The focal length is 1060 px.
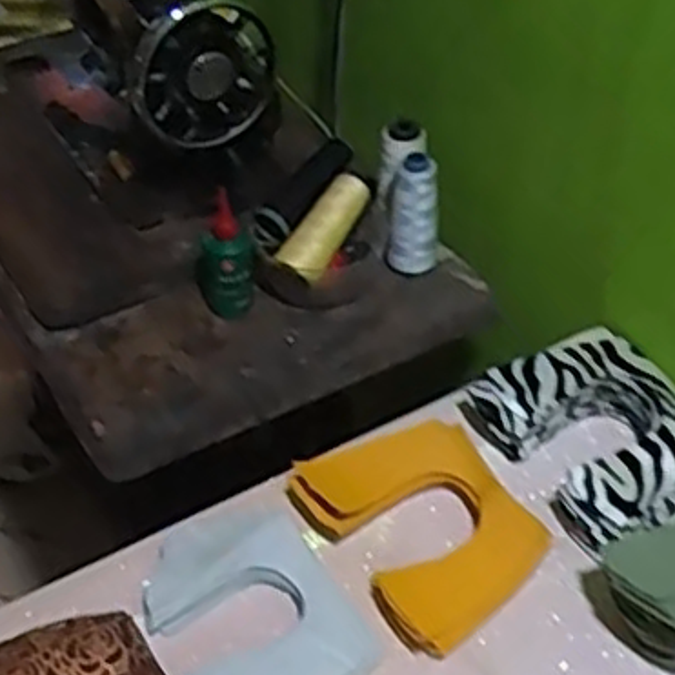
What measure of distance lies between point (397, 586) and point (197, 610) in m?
0.135

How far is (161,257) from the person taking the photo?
982 mm

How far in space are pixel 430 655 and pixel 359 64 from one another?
2.167 ft

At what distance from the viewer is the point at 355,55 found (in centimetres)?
112.8

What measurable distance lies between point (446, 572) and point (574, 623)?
8.9 cm

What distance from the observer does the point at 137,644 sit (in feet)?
2.212

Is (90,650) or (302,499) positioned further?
(302,499)

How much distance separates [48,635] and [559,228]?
555 millimetres

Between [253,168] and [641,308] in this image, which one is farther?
[253,168]

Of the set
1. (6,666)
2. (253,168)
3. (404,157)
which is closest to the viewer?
(6,666)

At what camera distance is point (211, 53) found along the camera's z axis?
928mm

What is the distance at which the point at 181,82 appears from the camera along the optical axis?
0.933 m

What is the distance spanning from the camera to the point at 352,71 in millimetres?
1129

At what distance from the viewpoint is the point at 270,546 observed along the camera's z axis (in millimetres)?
728

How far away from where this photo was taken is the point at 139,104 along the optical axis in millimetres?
931

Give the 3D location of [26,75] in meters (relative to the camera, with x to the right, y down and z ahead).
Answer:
(-0.369, -0.311, 1.242)

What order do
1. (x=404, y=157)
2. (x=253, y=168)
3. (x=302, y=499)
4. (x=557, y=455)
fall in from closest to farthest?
(x=302, y=499), (x=557, y=455), (x=404, y=157), (x=253, y=168)

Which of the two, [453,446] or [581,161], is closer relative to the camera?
[453,446]

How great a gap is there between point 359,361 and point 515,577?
0.250 metres

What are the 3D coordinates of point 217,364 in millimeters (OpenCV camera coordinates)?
(-104, 23, 914)

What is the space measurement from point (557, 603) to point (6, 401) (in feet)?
3.926

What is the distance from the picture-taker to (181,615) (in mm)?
700

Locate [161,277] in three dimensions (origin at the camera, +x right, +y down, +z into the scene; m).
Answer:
(-0.161, -0.055, 0.964)
